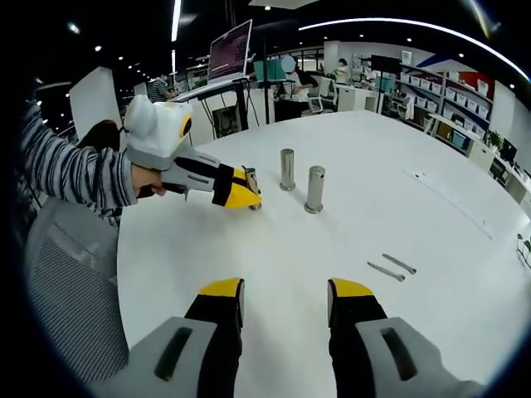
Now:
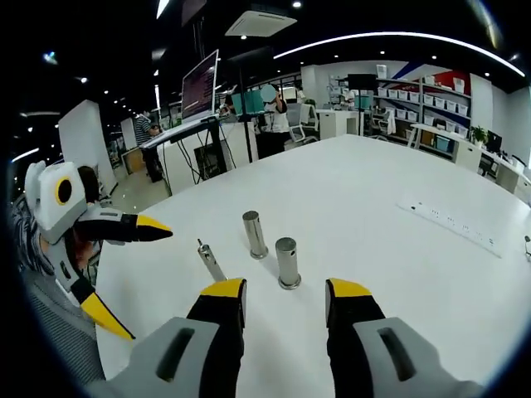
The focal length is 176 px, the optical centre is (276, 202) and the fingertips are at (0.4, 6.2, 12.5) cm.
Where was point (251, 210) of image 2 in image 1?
[287, 148]
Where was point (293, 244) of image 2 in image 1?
[322, 169]
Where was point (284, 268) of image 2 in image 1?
[312, 191]
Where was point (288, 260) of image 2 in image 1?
[317, 183]
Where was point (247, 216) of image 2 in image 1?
[284, 151]
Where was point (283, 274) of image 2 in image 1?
[310, 198]
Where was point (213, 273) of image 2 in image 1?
[254, 191]
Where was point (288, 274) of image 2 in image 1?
[314, 199]
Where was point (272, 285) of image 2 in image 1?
[298, 210]
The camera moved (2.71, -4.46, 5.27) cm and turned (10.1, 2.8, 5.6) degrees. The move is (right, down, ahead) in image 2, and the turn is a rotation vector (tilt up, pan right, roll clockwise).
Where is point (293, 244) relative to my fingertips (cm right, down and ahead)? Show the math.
In image 1: (322, 169)
Lens distortion: small
With the camera's turn undone = (322, 169) rotated by (-10.1, -2.8, -5.6) degrees = (310, 197)
Shift in y = 197 - 244 = -47 px
Pixels from centre = 197 - 202 = -5 px
Depth = (focal length * move down - pixels from centre * move ahead) / shift = (176 * (-4.46) - (-5) * 5.27) / (-47) = (-784.96 - (-26.35)) / (-47) = -758.61 / (-47) = 16.1 cm
Right of the camera = (x - centre x) * depth / focal length = (293 - 276) * 16.1 / 176 = 1.6 cm
Down from the camera = (y - centre y) * depth / focal length = (244 - 202) * 16.1 / 176 = 3.8 cm
Offset = (right, down, depth) - fingertips = (1.6, 3.8, 16.1) - (0.4, 6.2, 12.5) = (1.2, -2.4, 3.6) cm
Would closing now pinch that exact spot? no
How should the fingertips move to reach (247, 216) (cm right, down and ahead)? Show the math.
In image 1: (284, 151)
Lens distortion: small
With the camera's turn undone = (284, 151) rotated by (-10.1, -2.8, -5.6) degrees = (272, 183)
Shift in y = 183 - 216 = -33 px
Pixels from centre = 183 - 202 = -19 px
Depth = (focal length * move down - pixels from centre * move ahead) / shift = (176 * (-4.46) - (-19) * 5.27) / (-33) = (-784.96 - (-100.13)) / (-33) = -684.83 / (-33) = 20.8 cm
Right of the camera = (x - centre x) * depth / focal length = (247 - 276) * 20.8 / 176 = -3.4 cm
Down from the camera = (y - centre y) * depth / focal length = (216 - 202) * 20.8 / 176 = 1.7 cm
Offset = (right, down, depth) - fingertips = (-3.4, 1.7, 20.8) - (0.4, 6.2, 12.5) = (-3.8, -4.5, 8.3) cm
Would closing now pinch that exact spot? no
